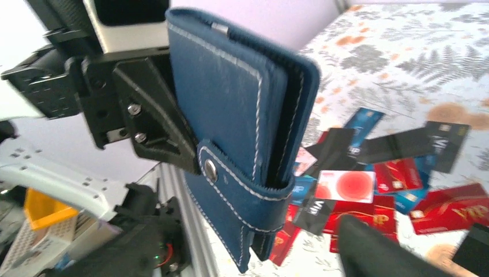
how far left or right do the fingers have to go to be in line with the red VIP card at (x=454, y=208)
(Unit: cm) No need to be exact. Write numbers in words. Twenty-five centimetres to the right
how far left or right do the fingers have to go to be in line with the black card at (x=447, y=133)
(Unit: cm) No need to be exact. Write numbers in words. Twenty-nine centimetres to the right
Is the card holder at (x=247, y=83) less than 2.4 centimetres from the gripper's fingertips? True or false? False
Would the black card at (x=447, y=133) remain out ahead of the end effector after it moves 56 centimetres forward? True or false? False
